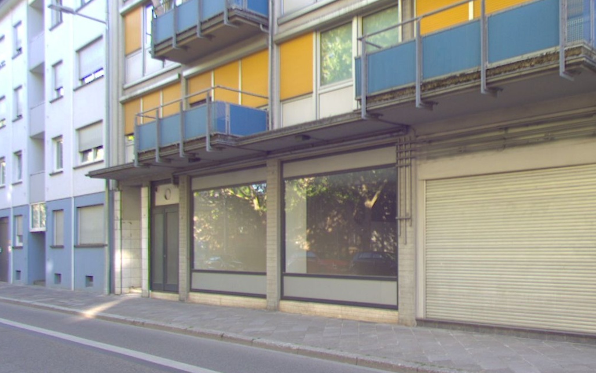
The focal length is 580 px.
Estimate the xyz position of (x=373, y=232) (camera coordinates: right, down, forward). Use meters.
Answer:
(2.81, 1.65, 21.11)

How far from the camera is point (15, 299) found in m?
20.6

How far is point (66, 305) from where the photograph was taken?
17666 millimetres

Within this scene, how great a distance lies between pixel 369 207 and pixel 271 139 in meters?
9.66

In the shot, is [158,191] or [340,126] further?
[158,191]

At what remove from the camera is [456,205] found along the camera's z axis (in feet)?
31.7

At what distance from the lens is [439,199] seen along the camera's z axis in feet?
32.5

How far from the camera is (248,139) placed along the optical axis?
12791mm

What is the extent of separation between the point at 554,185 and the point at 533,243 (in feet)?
3.03

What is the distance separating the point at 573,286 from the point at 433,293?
2576mm

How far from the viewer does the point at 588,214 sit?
25.8 ft

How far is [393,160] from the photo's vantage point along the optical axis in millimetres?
10849

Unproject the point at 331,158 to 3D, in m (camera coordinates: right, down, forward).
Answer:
(0.72, -0.57, 12.18)

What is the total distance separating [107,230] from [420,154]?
1257 cm

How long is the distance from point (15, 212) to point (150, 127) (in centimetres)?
1578

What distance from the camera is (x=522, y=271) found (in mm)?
8562

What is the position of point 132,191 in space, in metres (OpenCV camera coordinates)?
(-5.25, 0.21, 19.83)

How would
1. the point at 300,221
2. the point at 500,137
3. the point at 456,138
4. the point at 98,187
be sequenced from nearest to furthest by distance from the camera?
1. the point at 500,137
2. the point at 456,138
3. the point at 300,221
4. the point at 98,187

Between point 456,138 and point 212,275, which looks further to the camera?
point 212,275

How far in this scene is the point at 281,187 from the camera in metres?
13.4

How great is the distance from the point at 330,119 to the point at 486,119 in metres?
2.90

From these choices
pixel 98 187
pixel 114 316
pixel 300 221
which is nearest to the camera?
pixel 300 221

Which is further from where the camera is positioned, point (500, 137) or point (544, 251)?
point (500, 137)
